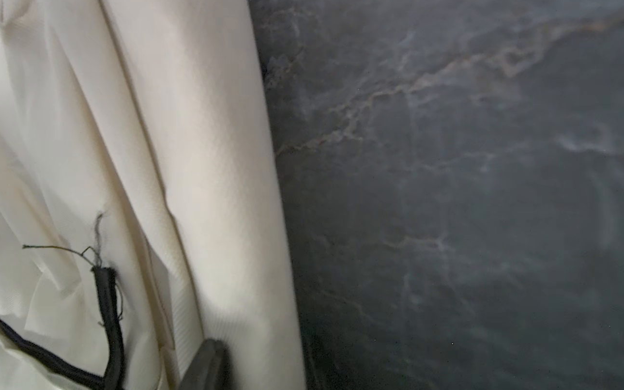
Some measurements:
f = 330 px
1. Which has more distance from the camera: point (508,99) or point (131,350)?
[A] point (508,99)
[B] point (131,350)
B
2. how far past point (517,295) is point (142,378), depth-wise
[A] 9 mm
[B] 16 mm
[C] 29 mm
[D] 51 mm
D
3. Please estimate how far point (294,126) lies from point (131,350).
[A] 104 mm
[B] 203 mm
A
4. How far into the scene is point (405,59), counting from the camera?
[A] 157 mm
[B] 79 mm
B
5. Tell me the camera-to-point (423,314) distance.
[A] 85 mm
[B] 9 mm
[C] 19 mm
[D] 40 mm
A
